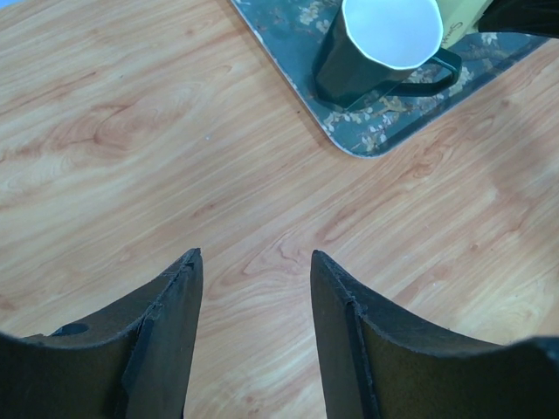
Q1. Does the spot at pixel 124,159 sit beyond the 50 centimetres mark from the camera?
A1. Nope

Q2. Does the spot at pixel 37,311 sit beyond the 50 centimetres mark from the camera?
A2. Nope

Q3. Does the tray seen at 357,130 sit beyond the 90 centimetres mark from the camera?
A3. Nope

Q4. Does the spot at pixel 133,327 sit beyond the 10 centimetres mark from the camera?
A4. Nope

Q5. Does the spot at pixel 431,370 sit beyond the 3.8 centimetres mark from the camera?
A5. Yep

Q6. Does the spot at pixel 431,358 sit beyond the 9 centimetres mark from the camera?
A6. Nope

